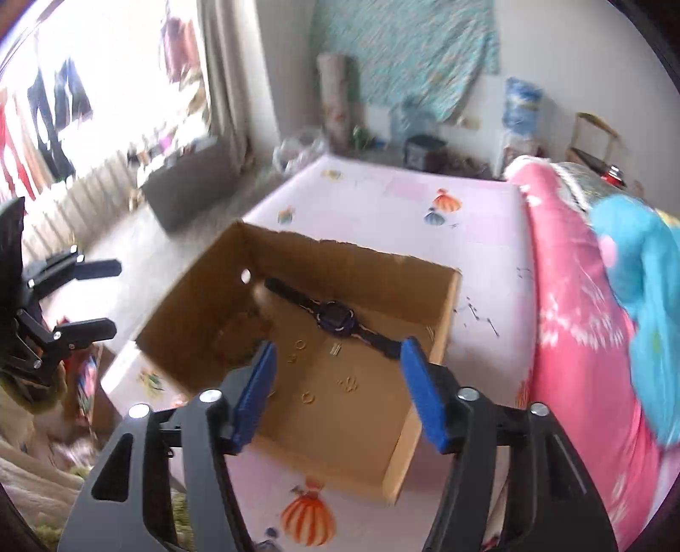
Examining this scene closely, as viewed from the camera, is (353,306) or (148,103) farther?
(148,103)

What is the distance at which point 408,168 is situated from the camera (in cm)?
156.1

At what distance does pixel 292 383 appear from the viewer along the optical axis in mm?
304

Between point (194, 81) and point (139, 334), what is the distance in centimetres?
206.1

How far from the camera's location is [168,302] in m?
0.26

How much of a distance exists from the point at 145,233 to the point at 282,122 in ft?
4.05

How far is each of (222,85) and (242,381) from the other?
6.222ft

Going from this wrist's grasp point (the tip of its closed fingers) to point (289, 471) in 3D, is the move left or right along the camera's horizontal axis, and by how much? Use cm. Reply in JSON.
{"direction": "left", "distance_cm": 5.4}

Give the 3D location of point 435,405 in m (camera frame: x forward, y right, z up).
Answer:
(0.077, 0.033, -0.042)

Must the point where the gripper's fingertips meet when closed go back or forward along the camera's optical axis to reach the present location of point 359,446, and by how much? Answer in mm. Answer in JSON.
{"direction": "forward", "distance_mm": 118}

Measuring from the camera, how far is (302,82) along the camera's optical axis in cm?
150.6

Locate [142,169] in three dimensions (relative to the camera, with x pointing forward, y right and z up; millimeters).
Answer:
(1208, -1234, 715)

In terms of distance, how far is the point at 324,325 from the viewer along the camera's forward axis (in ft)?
1.13

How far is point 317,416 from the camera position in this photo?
27.4cm

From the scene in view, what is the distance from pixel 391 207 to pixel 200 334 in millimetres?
433

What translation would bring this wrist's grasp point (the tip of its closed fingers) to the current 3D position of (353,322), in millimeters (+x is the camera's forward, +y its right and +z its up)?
(210, 21, -18)

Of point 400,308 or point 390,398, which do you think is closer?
point 390,398

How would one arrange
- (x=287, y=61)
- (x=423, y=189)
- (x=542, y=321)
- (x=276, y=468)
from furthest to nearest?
(x=287, y=61) → (x=423, y=189) → (x=542, y=321) → (x=276, y=468)

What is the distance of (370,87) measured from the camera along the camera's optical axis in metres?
1.54

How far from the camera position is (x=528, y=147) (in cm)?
119.5

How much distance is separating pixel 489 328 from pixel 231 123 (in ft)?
6.16

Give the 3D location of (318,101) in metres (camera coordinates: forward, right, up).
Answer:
(1.731, -0.150, 1.439)

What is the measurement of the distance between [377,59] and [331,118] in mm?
593

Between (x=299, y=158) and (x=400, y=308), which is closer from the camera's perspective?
(x=400, y=308)

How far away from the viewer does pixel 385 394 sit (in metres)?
0.28

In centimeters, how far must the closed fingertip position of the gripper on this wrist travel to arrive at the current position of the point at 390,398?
19.2

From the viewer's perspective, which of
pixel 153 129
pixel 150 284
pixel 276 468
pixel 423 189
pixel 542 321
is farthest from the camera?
pixel 153 129
